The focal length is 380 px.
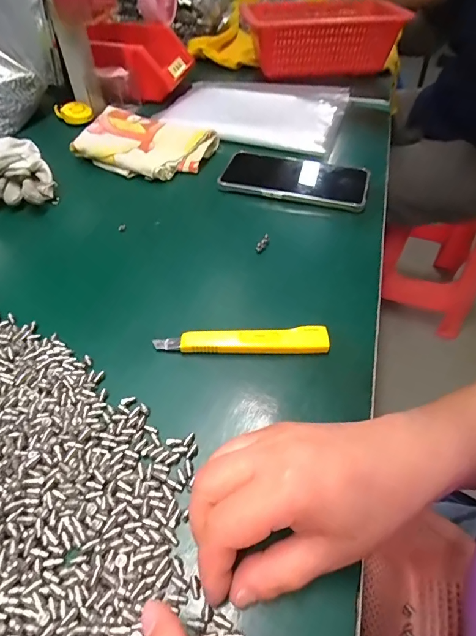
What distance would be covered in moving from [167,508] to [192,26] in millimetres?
917

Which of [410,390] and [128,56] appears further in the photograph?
[410,390]

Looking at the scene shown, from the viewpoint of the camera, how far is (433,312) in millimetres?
1214

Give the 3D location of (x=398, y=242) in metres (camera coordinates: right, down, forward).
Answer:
(0.440, -0.206, 1.047)

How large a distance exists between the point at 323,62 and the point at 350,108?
16.2 centimetres

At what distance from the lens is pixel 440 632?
33.1 centimetres

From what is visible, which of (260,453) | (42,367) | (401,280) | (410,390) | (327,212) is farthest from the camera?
(410,390)

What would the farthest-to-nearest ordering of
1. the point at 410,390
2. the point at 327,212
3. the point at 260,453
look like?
the point at 410,390
the point at 327,212
the point at 260,453

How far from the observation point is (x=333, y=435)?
0.20 meters

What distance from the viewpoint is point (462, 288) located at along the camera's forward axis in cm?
114.9

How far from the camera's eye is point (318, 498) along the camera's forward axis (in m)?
0.18

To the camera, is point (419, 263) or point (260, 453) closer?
point (260, 453)

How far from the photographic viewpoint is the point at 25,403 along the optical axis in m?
0.26

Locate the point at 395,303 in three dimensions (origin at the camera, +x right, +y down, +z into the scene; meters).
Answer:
(0.499, -0.046, 1.209)

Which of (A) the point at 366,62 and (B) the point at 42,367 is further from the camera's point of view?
(A) the point at 366,62

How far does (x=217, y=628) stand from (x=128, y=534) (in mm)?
66

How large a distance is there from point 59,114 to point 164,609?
63.5 cm

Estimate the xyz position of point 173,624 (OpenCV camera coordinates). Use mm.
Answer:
(-26, 122, 152)

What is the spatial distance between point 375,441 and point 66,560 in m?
0.18

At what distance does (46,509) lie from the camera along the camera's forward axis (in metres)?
0.22

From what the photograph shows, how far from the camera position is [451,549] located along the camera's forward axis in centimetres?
34.4

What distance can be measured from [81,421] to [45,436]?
2.2 cm

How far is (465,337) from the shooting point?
125.4cm
